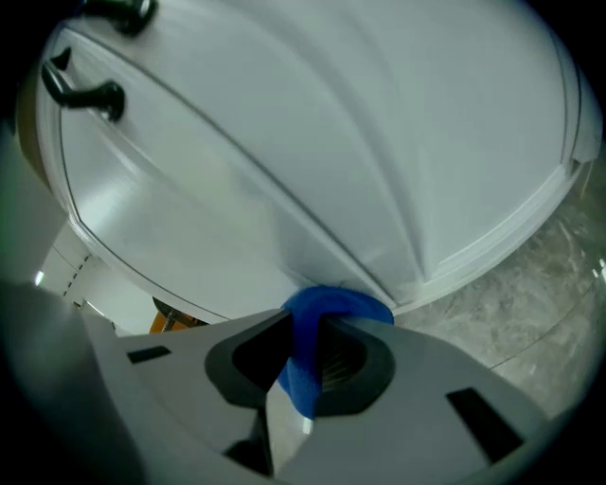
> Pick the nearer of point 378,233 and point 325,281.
point 378,233
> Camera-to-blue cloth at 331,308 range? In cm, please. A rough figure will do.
10
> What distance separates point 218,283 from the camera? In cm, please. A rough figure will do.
13
